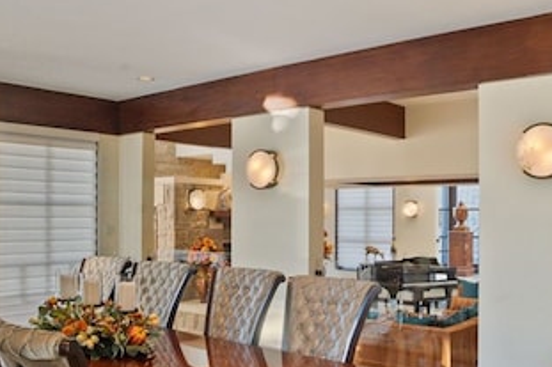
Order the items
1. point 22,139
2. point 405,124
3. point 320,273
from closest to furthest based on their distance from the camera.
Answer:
point 320,273 < point 22,139 < point 405,124

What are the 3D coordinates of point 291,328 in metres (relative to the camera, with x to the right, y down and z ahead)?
(0.08, 0.69, 2.89)

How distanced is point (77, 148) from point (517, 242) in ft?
14.2

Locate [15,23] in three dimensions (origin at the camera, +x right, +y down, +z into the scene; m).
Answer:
(-1.63, -1.00, 3.93)

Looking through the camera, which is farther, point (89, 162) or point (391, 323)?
point (89, 162)

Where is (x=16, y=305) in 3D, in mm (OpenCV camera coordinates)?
(-1700, 806, 4018)

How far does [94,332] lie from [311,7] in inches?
85.6

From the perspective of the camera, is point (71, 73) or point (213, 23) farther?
point (71, 73)

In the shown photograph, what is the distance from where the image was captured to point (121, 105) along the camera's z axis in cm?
652

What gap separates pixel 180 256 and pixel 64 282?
21.0 feet

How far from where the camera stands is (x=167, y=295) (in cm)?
343

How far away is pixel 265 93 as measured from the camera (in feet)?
16.8

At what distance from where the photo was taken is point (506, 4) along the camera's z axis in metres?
3.51

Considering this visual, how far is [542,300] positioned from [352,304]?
5.21 ft

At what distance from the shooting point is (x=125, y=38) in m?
4.22

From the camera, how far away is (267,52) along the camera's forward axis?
4.58 m

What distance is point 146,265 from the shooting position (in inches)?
143

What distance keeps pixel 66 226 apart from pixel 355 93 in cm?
327

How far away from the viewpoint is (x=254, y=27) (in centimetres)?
397

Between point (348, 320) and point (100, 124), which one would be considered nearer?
point (348, 320)

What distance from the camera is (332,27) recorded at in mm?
3973

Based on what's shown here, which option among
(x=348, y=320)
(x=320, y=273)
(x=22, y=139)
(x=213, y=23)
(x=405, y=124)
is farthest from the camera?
(x=405, y=124)

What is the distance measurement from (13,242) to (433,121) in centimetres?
452
